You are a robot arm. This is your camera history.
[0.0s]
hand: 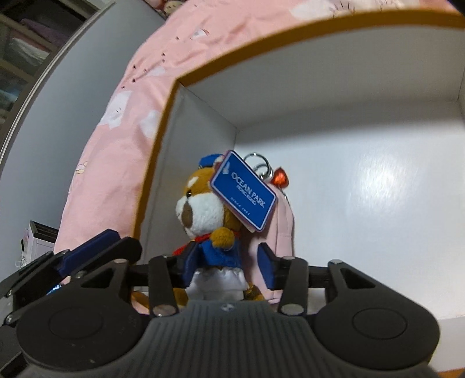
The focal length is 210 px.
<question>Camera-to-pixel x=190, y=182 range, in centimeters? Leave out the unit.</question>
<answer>17.4</answer>
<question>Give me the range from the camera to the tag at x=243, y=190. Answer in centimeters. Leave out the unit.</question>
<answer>16.4</answer>
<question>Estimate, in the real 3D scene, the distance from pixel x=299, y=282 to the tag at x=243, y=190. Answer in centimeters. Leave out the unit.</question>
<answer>9.9</answer>
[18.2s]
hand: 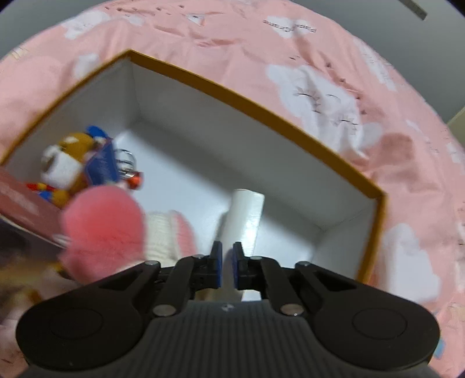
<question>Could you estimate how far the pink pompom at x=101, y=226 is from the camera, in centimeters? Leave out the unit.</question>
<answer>13.1</answer>
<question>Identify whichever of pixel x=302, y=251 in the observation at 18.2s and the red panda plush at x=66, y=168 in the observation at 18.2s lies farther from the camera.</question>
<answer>pixel x=302, y=251 in the observation at 18.2s</answer>
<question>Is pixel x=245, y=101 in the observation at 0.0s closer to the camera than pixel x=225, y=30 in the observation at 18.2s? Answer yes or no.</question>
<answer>yes</answer>
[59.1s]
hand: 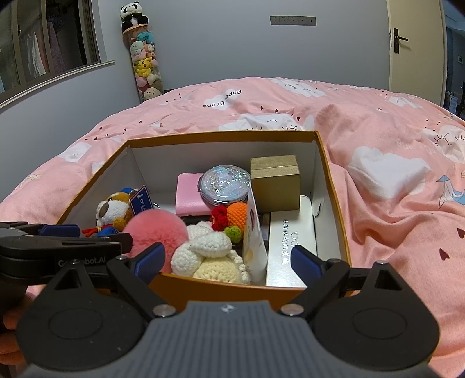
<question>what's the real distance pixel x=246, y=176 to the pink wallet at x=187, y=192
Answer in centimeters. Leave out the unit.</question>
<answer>8.3</answer>
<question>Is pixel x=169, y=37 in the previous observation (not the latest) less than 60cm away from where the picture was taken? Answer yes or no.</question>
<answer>yes</answer>
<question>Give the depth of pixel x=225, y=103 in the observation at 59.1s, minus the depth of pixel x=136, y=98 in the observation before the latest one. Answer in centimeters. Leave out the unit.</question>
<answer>54.3</answer>
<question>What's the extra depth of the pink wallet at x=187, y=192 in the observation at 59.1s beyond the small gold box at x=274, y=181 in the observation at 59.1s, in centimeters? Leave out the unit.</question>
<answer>4.0</answer>
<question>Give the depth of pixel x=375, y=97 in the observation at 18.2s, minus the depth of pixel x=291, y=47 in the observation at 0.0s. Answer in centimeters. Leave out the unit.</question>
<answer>28.7</answer>
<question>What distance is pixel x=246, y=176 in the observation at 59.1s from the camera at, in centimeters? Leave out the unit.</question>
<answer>29.3</answer>
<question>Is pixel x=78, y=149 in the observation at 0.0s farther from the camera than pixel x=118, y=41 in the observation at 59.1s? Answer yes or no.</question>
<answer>no</answer>
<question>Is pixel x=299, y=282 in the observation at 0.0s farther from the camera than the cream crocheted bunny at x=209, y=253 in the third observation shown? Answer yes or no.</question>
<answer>no</answer>
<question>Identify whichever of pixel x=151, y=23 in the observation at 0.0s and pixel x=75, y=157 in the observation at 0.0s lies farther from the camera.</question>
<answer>pixel x=151, y=23 in the observation at 0.0s</answer>
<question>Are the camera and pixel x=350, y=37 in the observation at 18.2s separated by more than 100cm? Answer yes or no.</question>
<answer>no</answer>
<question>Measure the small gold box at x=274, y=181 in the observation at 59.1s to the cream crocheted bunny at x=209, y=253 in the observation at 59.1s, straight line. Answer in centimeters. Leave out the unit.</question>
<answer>11.5</answer>
